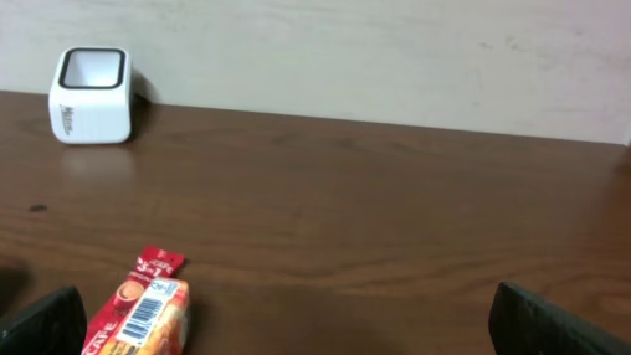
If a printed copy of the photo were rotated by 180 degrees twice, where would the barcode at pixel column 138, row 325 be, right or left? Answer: left
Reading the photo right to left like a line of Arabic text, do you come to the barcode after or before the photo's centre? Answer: after
